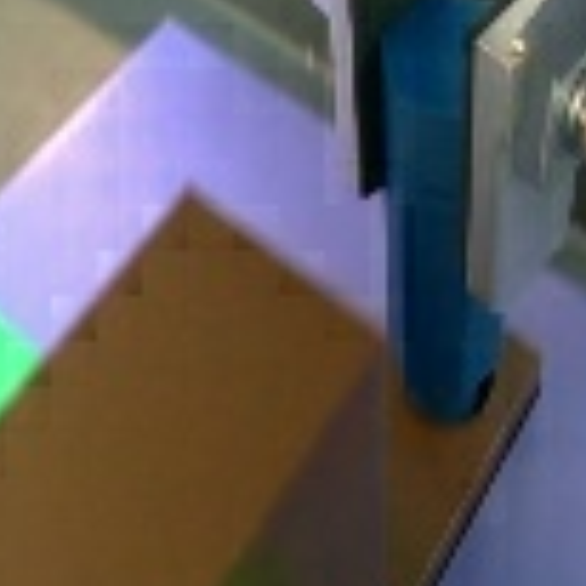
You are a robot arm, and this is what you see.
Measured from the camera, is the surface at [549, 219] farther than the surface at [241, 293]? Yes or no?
Yes.
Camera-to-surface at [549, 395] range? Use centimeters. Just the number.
18.8
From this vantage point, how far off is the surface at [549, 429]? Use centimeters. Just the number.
18.4
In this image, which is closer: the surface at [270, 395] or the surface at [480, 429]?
surface at [270, 395]
